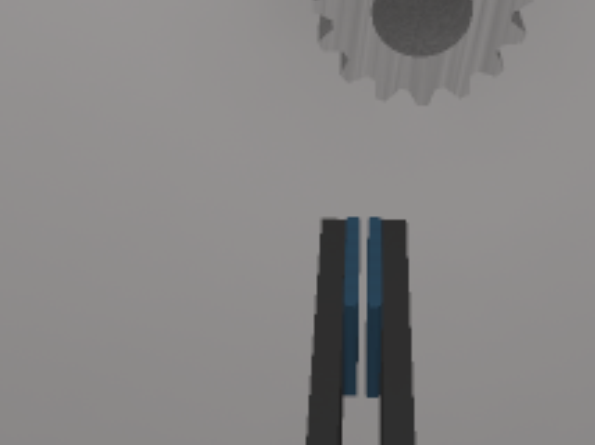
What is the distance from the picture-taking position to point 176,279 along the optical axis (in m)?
0.211

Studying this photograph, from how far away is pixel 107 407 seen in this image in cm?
23.8

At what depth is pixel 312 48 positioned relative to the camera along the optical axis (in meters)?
0.175

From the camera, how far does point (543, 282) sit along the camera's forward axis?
20.8 centimetres

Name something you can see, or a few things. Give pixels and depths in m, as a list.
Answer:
- gear (437, 18): 0.158 m

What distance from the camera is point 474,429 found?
0.239 m

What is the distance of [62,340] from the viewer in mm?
224
